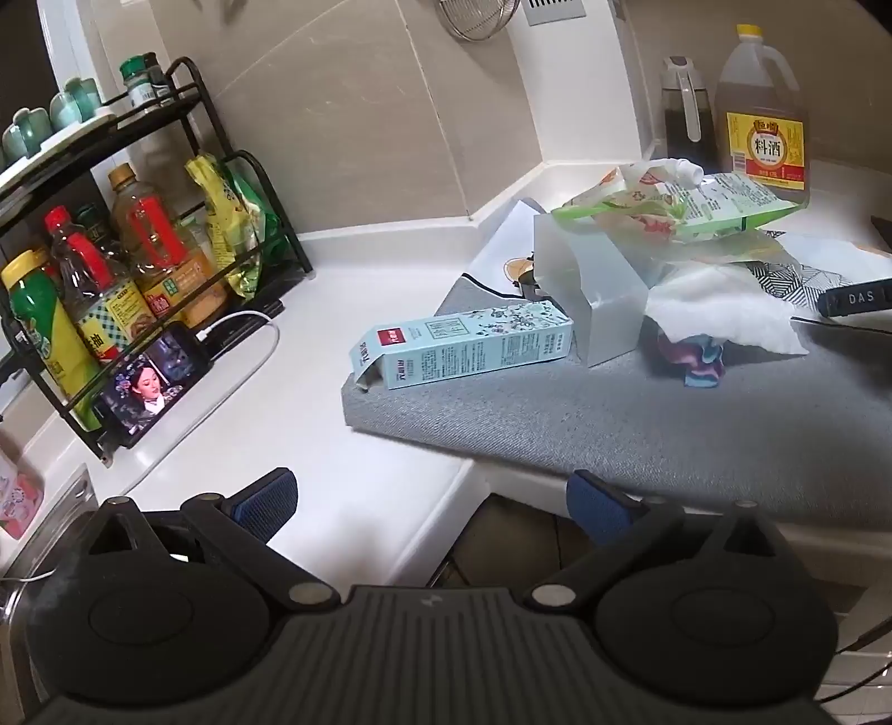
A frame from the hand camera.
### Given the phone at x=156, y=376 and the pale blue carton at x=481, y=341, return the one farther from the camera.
phone

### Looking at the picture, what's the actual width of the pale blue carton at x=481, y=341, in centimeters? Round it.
4

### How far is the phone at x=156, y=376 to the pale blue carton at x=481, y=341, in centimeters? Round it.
40

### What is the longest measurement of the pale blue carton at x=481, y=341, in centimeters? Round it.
15

